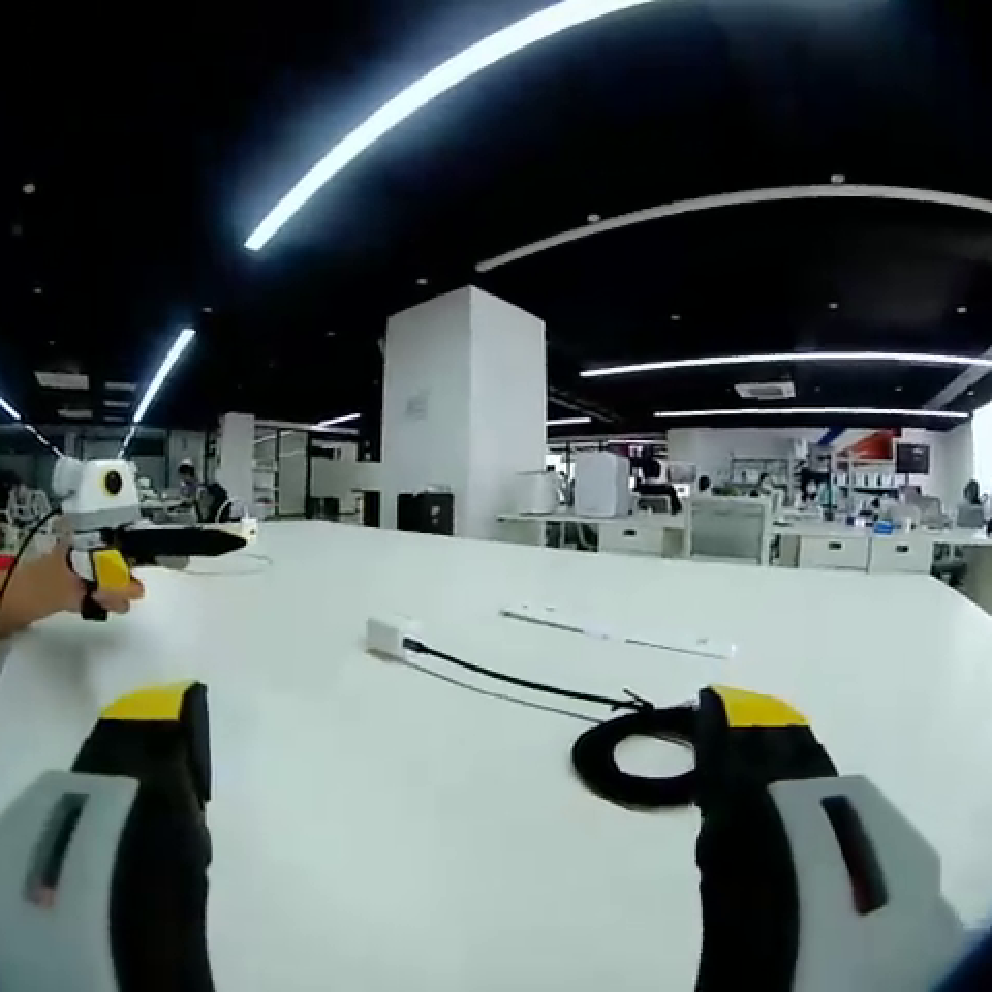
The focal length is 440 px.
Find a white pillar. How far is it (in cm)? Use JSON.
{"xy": [466, 352], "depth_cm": 323.8}
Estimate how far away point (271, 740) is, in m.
0.229
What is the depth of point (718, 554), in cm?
185.9
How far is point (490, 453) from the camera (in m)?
3.343
